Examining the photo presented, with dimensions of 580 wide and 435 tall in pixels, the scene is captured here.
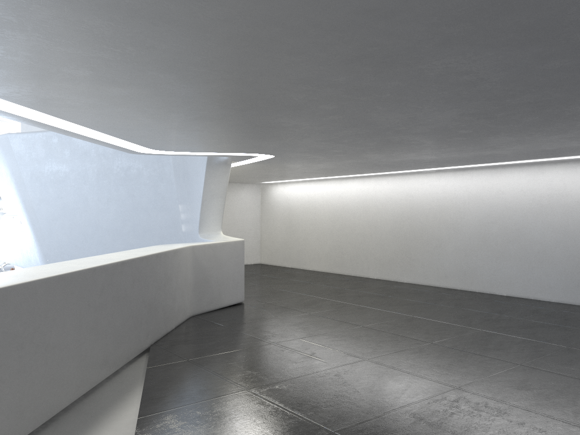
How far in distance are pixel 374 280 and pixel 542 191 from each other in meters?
6.60

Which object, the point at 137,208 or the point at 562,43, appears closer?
the point at 562,43

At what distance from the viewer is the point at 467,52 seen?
4.73 meters

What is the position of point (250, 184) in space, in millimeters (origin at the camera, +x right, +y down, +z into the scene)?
(-1877, -1553, 23954)

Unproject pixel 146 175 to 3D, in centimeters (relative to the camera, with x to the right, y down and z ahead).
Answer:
(-511, -149, 1793)

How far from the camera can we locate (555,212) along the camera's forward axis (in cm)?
1379

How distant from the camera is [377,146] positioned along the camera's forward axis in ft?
36.1

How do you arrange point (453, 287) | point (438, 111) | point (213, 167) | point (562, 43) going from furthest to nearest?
point (453, 287), point (213, 167), point (438, 111), point (562, 43)

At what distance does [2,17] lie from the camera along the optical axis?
3612 mm

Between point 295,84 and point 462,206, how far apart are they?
1169cm

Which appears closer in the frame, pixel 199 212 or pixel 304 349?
pixel 304 349

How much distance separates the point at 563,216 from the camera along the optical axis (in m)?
13.6

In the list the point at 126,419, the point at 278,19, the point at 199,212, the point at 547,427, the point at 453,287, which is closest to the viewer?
the point at 278,19

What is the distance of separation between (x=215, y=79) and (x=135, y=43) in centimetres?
125

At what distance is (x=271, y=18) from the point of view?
3.77m

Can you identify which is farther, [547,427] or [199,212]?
[199,212]

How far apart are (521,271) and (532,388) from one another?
8.33 metres

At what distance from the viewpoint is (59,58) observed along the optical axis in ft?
14.8

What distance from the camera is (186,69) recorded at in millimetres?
4967

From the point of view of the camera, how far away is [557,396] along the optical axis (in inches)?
262

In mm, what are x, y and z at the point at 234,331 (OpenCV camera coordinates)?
(-1142, 2337, 10285)

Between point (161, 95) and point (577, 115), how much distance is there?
610 centimetres

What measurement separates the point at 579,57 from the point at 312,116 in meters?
3.67
